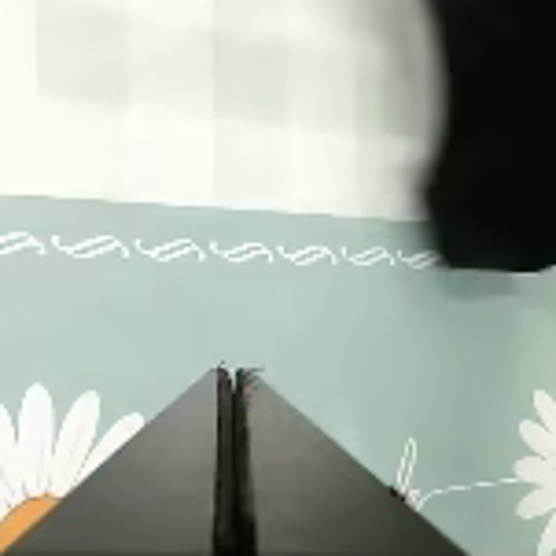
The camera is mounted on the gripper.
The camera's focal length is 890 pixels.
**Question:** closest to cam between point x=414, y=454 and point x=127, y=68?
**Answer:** Point x=127, y=68.

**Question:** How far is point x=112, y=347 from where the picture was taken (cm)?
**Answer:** 34.9 centimeters.

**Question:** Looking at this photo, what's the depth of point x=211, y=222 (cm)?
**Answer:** 37.8 centimeters.

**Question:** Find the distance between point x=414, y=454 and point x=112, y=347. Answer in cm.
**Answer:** 16.5 centimeters.

